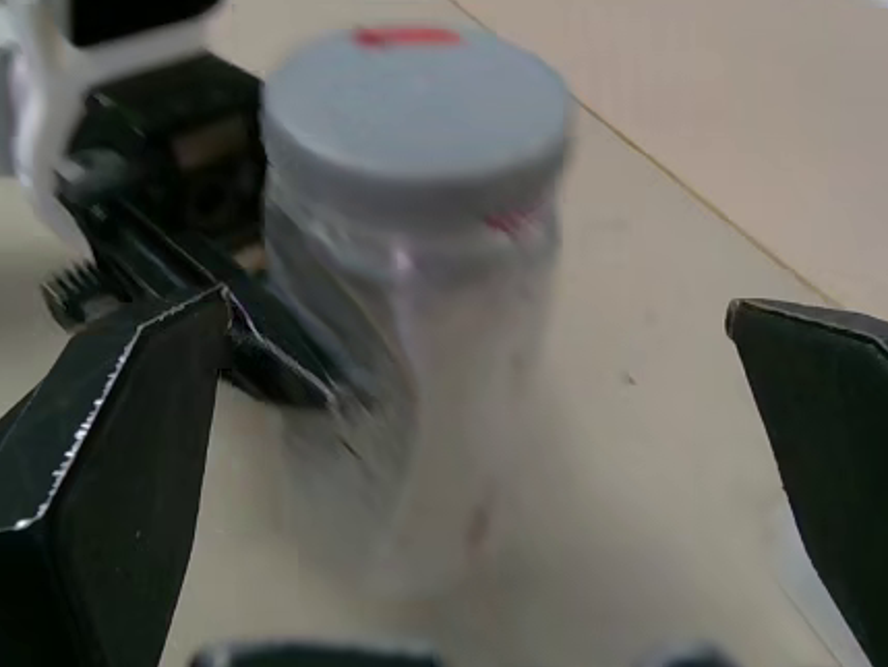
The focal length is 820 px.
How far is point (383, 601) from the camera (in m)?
0.225
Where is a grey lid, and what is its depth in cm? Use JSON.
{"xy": [419, 127], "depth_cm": 12.2}
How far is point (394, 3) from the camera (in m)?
0.568
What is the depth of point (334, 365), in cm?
15.2
